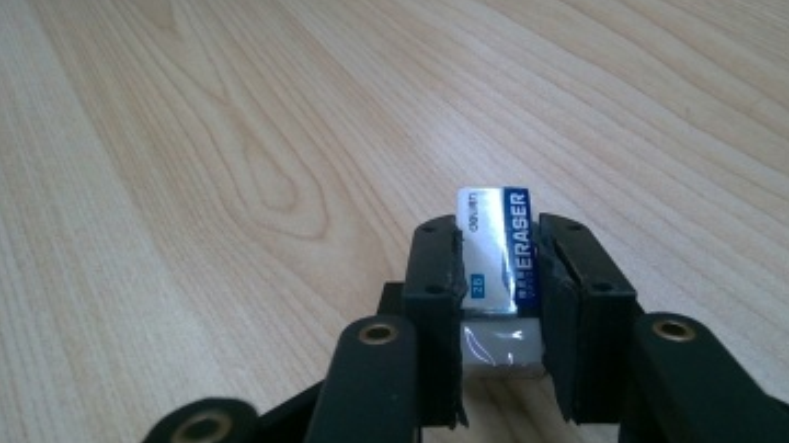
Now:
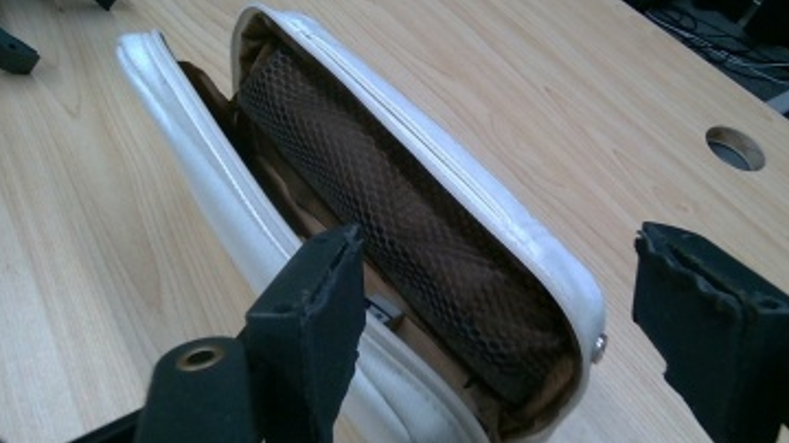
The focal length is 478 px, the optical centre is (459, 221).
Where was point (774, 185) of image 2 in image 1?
out of view
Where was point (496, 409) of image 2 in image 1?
out of view
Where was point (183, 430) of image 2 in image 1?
on the gripper
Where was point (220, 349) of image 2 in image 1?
on the gripper
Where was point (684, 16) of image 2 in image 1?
out of view
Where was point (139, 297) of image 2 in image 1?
[150, 24]
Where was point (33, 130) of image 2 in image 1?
out of view
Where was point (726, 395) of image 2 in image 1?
on the gripper
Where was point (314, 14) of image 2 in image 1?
out of view
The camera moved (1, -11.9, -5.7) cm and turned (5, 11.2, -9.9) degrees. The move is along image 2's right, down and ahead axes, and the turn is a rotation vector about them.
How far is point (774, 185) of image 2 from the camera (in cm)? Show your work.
Same point in image 1: out of view, so can't triangulate
Estimated depth ~ 36.1 cm
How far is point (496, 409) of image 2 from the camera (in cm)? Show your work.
Same point in image 1: out of view, so can't triangulate
Estimated depth ~ 17.2 cm
